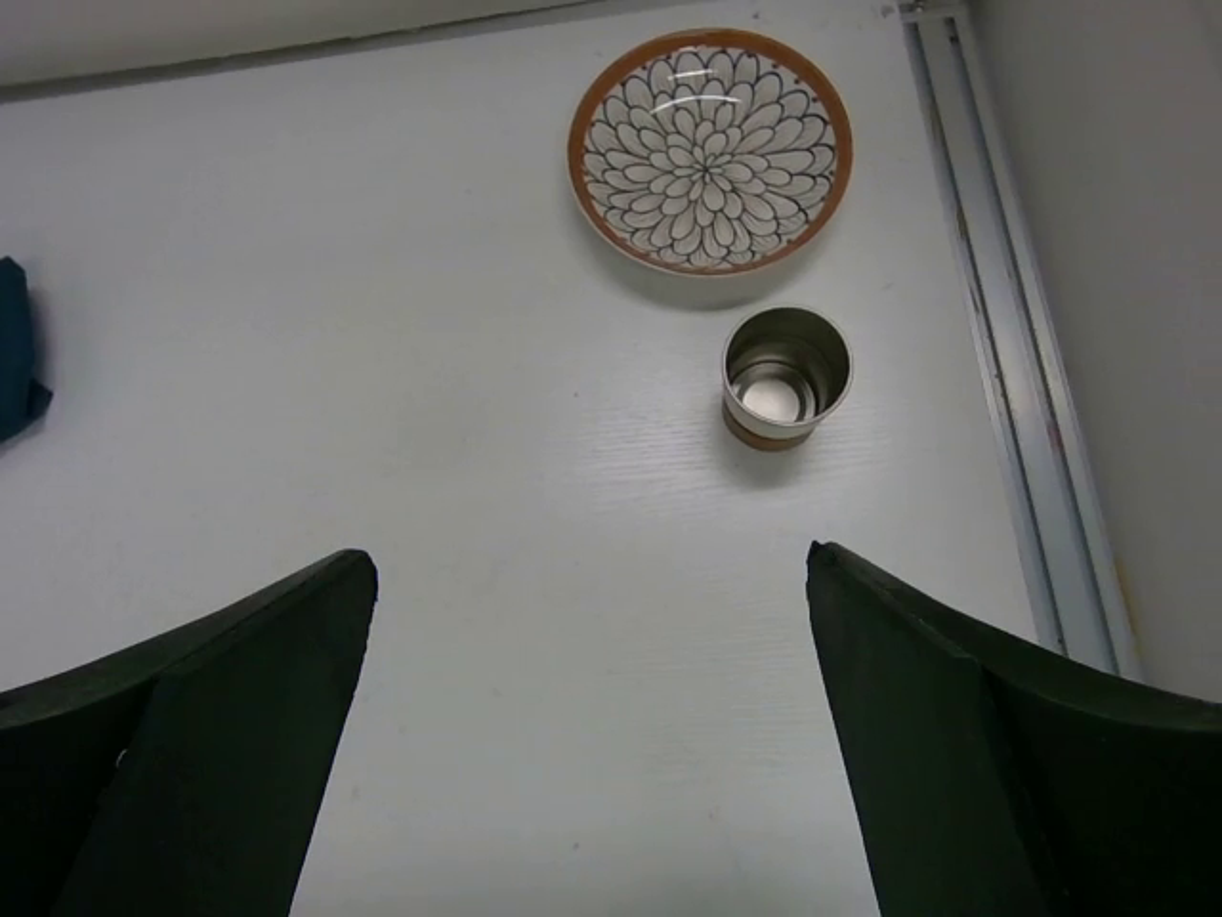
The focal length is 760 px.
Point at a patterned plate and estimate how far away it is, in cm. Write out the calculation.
Position in the image: (711, 142)
Opposite edges: (568, 151), (850, 151)
Size in the image = 850 - 568 = 282 px
Actual size ≈ 20.4 cm
Depth = focal length · actual size / size in the image = 760 · 20.4 / 282 = 55.0 cm
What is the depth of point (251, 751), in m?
0.10
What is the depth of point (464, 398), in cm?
54.7
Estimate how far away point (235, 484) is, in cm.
54.4
